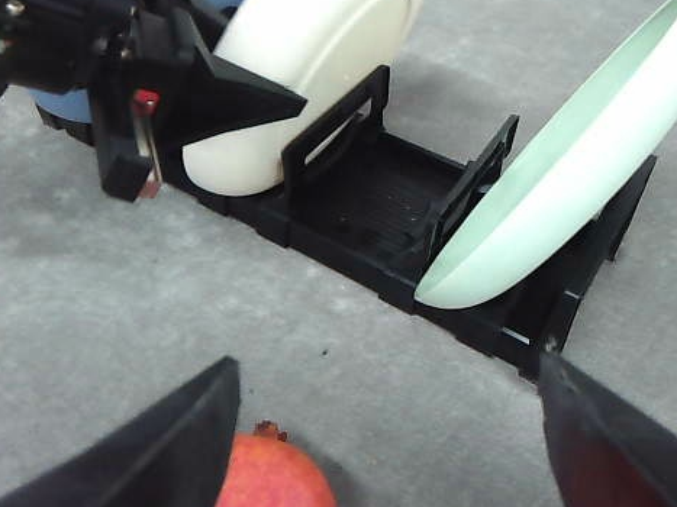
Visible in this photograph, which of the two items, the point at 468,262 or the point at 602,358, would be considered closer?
the point at 468,262

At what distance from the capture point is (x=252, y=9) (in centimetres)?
28.7

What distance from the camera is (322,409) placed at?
13.54 inches

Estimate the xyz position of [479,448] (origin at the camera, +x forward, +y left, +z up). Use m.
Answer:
(0.327, -0.070, -0.097)

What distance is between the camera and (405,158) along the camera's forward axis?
0.45 m

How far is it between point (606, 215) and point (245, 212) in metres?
0.22

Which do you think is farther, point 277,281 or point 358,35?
point 277,281

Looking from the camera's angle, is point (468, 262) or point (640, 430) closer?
point (640, 430)

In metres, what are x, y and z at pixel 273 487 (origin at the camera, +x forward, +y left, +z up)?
(0.248, 0.023, -0.086)

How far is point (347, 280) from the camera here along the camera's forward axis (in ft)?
1.30

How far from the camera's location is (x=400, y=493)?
12.40 inches

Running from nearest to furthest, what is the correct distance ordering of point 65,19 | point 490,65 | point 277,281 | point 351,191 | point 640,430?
point 640,430, point 65,19, point 277,281, point 351,191, point 490,65

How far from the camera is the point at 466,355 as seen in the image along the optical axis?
0.36 m

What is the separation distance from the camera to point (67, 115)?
429 mm

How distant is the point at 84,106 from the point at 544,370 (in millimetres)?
372

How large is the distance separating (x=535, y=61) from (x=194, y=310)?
354 millimetres

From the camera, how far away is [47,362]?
14.45 inches

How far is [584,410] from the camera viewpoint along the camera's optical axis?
10.0 centimetres

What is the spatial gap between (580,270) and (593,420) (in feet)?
0.71

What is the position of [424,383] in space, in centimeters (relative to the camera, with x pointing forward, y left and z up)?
(35.1, -4.6, -6.9)

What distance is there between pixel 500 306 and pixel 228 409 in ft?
0.80

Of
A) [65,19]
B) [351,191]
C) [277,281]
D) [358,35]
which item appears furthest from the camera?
[351,191]

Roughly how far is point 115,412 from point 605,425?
11.79 inches
